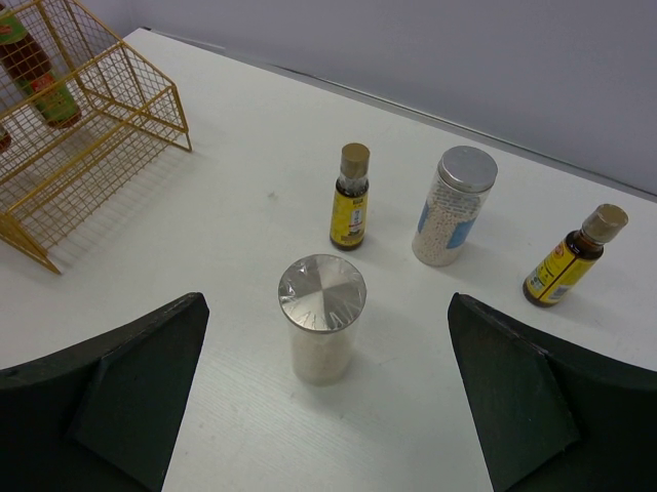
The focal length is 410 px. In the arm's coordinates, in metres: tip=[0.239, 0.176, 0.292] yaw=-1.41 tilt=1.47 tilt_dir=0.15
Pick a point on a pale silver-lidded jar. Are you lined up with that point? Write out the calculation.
Pale silver-lidded jar: at (322, 291)
Spot straight below the gripper: (321, 442)
Error right in the picture ~ -0.001 m
Error up in the picture ~ 0.081 m
Picture right, in the arm's axes = (cos(yaw), sin(yaw)) = (cos(-1.41), sin(-1.41)) = (0.160, -0.987)
Picture up, in the arm's axes = (-sin(yaw), cos(yaw)) = (0.987, 0.160)
Move = error right * picture right + error up * picture up = -0.001 * (0.160, -0.987) + 0.081 * (0.987, 0.160) = (0.080, 0.014) m
Goal = tip + move = (0.239, 0.176) + (0.080, 0.014) = (0.319, 0.190) m
Distance to move = sqrt(0.080**2 + 0.014**2) = 0.081 m
Lined up (within 0.02 m)? 0.081 >= 0.02, so no
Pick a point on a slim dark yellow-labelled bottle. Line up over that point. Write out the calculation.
Slim dark yellow-labelled bottle: at (555, 276)
Spot straight below the gripper: (321, 442)
Error right in the picture ~ 0.248 m
Error up in the picture ~ 0.151 m
Picture right, in the arm's axes = (cos(yaw), sin(yaw)) = (cos(-1.41), sin(-1.41)) = (0.160, -0.987)
Picture up, in the arm's axes = (-sin(yaw), cos(yaw)) = (0.987, 0.160)
Move = error right * picture right + error up * picture up = 0.248 * (0.160, -0.987) + 0.151 * (0.987, 0.160) = (0.189, -0.221) m
Goal = tip + move = (0.239, 0.176) + (0.189, -0.221) = (0.428, -0.045) m
Distance to move = sqrt(0.189**2 + (-0.221)**2) = 0.291 m
Lined up before the move (within 0.02 m)? 0.291 >= 0.02, so no
